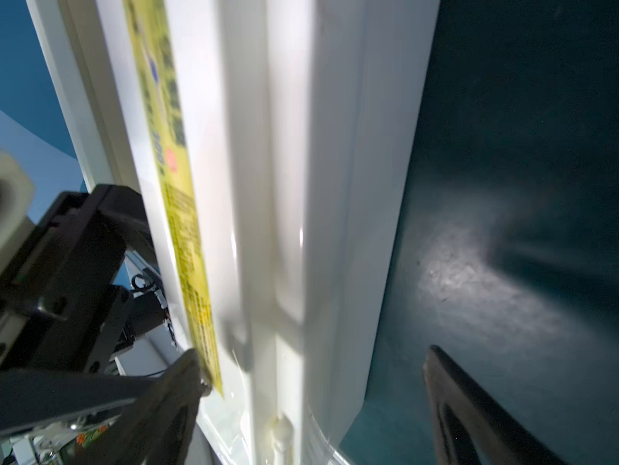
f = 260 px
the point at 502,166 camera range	0.10 meters
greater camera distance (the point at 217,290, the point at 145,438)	the point at 217,290
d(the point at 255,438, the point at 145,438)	0.06 meters
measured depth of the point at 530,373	0.12 meters
